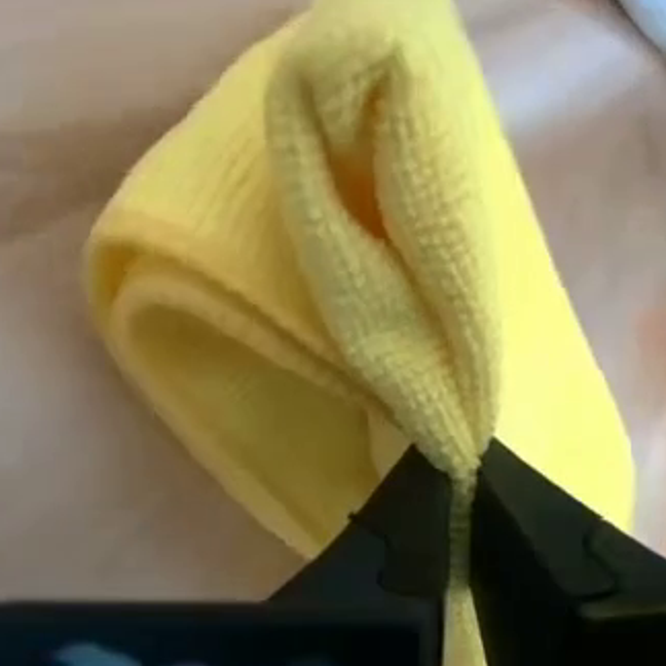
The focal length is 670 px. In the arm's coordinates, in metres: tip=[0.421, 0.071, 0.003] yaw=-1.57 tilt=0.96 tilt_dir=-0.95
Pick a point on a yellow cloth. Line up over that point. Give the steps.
Yellow cloth: at (336, 321)
Where the gripper would land: (338, 460)
Gap right in the picture ≈ -0.027 m
Gap up in the picture ≈ 0.020 m
Picture right, in the arm's axes = (cos(yaw), sin(yaw)) = (cos(-1.57), sin(-1.57)) = (0.001, -1.000)
Picture up, in the arm's axes = (-sin(yaw), cos(yaw)) = (1.000, 0.001)
Move = gap right × picture right + gap up × picture up = -0.027 × (0.001, -1.000) + 0.020 × (1.000, 0.001) = (0.020, 0.027) m
New position = tip + move = (0.421, 0.071) + (0.020, 0.027) = (0.441, 0.098) m
Length of the move = √(0.020² + 0.027²) = 0.034 m
Lined up to begin with (within 0.02 m)? 0.034 ≥ 0.02, so no
